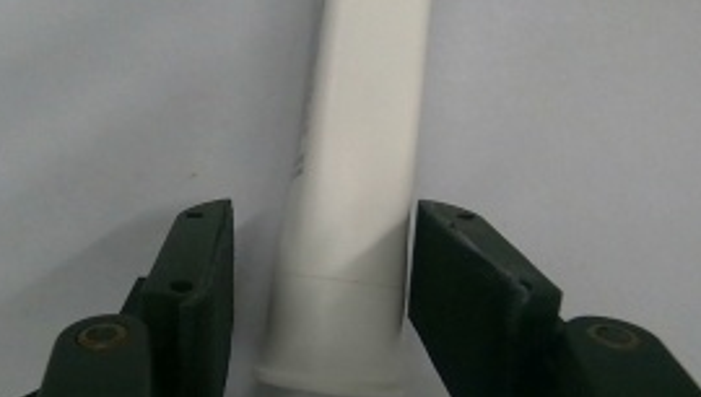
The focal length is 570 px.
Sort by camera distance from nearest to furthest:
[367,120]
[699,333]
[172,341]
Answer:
1. [172,341]
2. [367,120]
3. [699,333]

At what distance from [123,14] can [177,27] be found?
1.1 cm

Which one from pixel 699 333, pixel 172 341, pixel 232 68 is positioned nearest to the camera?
pixel 172 341

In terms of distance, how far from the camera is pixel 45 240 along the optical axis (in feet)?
0.345

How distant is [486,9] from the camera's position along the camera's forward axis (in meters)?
0.137

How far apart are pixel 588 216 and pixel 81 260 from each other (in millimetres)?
112

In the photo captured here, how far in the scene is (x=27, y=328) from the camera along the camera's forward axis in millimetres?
102

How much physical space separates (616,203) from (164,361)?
0.365 feet

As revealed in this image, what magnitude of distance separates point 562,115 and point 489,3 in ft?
0.101

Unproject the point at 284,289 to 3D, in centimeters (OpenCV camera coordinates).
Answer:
(-1.2, 1.7, 10.1)

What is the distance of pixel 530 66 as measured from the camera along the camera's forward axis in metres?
0.138

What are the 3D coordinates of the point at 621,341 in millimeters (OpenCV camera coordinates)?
(34, 18, 73)

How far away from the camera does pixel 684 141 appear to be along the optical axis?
0.145 m

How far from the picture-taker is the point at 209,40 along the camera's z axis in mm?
119

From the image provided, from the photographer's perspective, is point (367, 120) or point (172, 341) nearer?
point (172, 341)

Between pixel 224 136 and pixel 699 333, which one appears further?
pixel 699 333

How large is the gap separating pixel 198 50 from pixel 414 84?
0.047 m

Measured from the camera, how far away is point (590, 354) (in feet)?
0.226

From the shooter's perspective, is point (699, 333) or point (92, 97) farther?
point (699, 333)

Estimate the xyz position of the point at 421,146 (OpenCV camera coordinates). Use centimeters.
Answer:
(1.5, -1.1, 12.8)

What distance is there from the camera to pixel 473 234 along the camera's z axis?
88 mm

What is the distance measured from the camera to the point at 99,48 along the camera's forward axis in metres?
0.113
